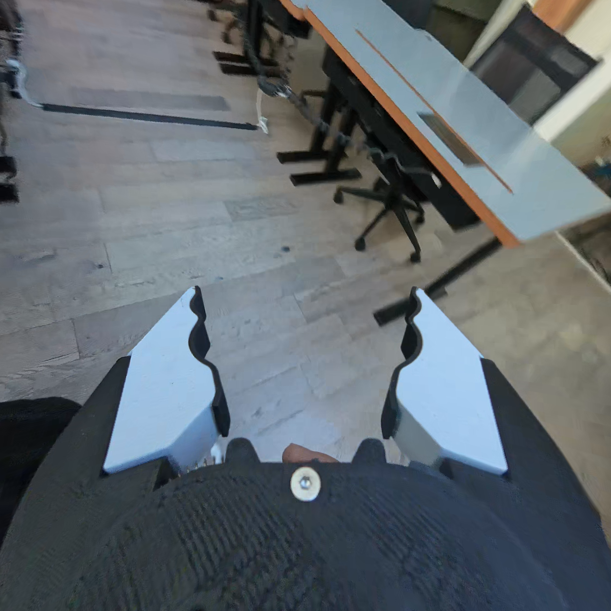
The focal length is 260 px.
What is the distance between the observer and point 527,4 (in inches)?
42.91

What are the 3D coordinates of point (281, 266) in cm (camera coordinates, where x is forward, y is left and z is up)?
(134.9, 12.8, 20.7)

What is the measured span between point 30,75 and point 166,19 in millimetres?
1348

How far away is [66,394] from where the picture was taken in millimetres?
858

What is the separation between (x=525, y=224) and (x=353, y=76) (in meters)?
0.867

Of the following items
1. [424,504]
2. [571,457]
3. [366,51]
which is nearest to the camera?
[424,504]

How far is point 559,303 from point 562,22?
1675mm

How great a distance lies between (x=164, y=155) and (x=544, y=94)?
6.143ft

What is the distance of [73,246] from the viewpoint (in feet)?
3.553

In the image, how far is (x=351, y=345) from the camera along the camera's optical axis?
126.0cm

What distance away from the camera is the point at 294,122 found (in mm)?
2003

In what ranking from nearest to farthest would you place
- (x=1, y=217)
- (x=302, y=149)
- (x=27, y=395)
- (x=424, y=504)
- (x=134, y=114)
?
(x=424, y=504) < (x=27, y=395) < (x=1, y=217) < (x=134, y=114) < (x=302, y=149)

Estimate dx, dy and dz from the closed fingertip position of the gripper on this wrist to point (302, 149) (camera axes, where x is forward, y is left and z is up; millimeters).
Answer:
(1722, 22, 1130)

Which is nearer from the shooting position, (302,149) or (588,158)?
(302,149)

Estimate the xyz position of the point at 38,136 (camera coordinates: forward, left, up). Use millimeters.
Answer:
(1280, 1334, 845)

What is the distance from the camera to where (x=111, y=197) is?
1241 millimetres

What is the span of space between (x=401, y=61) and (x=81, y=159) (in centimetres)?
155.1

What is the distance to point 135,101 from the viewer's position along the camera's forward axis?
159.2 centimetres

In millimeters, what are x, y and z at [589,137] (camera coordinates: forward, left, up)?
(2357, -2615, 1547)

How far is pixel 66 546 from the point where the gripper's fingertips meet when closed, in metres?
0.129

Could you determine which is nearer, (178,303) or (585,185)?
(178,303)

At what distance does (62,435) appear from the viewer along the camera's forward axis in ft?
0.202

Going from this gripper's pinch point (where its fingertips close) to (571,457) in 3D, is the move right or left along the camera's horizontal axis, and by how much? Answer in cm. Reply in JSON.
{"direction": "right", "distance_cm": 139.6}

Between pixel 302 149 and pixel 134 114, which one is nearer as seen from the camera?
pixel 134 114

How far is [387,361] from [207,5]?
3652mm

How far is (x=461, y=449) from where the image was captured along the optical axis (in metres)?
0.059

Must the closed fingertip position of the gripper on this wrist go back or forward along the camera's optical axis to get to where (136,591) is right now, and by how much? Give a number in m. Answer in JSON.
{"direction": "back", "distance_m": 0.115}
